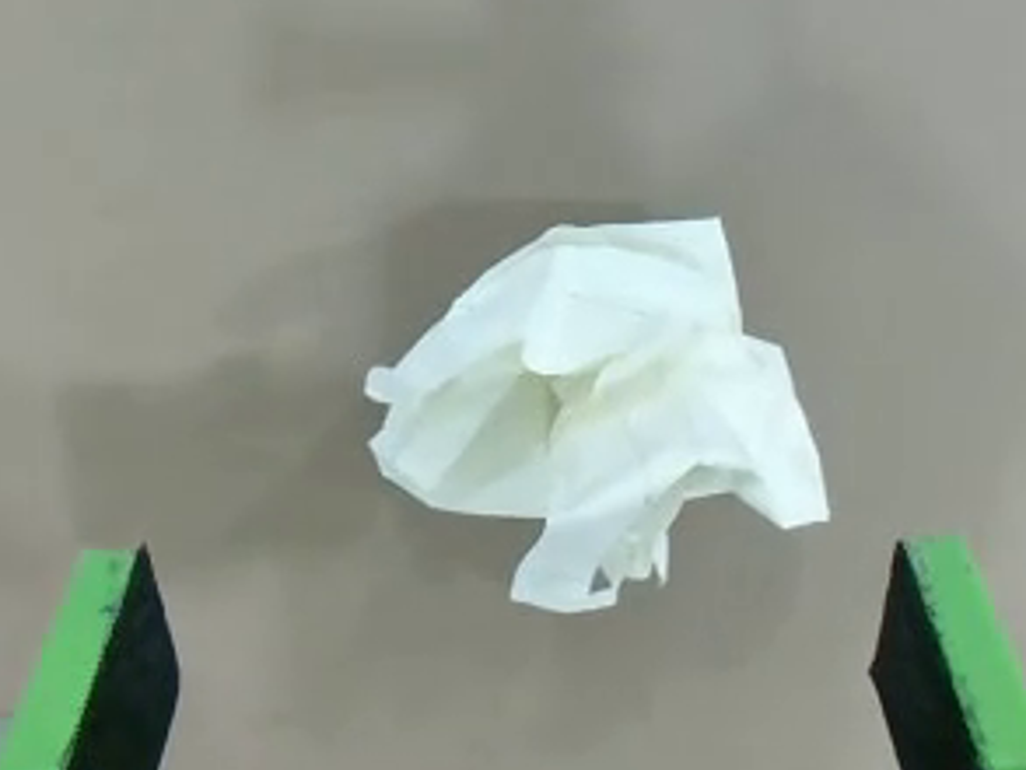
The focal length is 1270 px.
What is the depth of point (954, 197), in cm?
20.0
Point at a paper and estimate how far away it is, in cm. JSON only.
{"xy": [590, 393], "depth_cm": 17.6}
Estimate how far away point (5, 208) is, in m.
0.197
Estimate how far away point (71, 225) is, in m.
0.198
